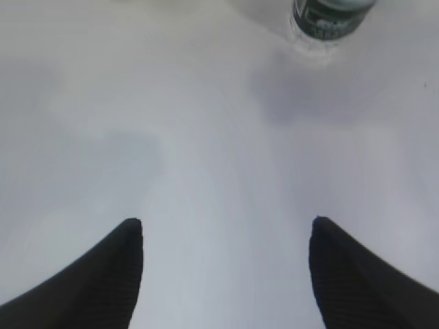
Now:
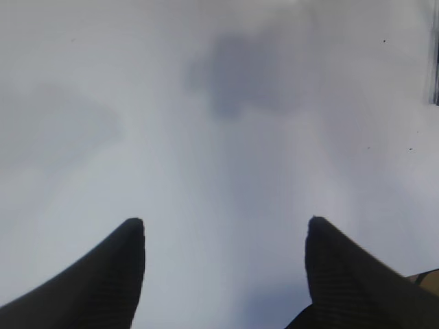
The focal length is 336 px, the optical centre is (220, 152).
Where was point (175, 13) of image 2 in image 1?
[223, 95]
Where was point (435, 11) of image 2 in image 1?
out of view
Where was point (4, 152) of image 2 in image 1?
[91, 223]
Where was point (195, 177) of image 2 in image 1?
[249, 238]
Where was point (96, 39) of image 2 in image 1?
[159, 124]
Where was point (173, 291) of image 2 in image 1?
out of view
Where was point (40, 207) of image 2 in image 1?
hidden
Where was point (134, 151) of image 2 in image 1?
[194, 217]
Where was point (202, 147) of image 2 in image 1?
[254, 209]
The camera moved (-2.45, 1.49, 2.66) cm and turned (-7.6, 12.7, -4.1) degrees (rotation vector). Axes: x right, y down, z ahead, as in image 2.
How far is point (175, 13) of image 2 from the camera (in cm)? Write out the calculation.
Same point in image 1: (223, 95)
Lens distortion: small
With the camera's turn undone = (223, 95) rotated by (7.6, -12.7, 4.1) degrees = (152, 43)
Parallax in y = 43 − 13 = 30 px
Pixels from centre = 43 − 152 = -109 px
Depth = (focal length × move down − pixels from centre × move ahead) ÷ parallax = (336 × 1.49 − (-109) × 2.66) ÷ 30 = (500.64 − (-289.94)) ÷ 30 = 790.58 ÷ 30 = 26.4 cm
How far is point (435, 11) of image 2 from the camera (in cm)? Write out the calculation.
Same point in image 1: out of view, so can't triangulate
Depth ≈ 30.4 cm
